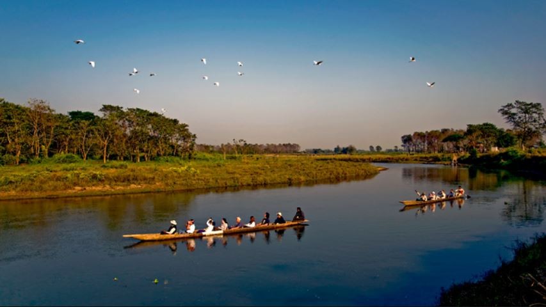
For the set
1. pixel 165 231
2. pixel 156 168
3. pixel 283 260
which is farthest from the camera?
pixel 156 168

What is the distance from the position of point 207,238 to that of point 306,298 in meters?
9.96

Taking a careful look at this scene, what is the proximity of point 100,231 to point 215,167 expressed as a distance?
111 feet

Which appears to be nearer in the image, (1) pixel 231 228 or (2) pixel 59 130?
(1) pixel 231 228

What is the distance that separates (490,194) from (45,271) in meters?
39.7

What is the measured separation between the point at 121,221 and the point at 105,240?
189 inches

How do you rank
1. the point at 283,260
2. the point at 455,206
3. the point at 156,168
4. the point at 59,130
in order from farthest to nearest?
1. the point at 59,130
2. the point at 156,168
3. the point at 455,206
4. the point at 283,260

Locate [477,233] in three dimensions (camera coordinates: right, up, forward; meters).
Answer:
(12.40, -4.84, 23.41)

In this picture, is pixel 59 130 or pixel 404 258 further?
pixel 59 130

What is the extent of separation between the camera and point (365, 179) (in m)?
59.7

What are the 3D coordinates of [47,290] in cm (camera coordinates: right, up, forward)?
(-869, -530, 1488)

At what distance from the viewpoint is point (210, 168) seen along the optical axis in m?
55.6

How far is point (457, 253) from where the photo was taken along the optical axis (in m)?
19.1

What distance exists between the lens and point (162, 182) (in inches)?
1719

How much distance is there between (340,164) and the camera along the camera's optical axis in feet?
238

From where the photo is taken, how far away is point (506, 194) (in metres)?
39.4

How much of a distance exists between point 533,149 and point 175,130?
71.9 metres

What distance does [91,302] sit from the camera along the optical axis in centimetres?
1371

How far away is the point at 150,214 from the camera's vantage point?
2914 centimetres

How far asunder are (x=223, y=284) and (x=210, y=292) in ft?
2.94

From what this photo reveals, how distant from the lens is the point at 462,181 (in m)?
54.0

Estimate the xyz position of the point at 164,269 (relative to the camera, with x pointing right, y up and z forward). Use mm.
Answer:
(-4861, -5190, 17219)
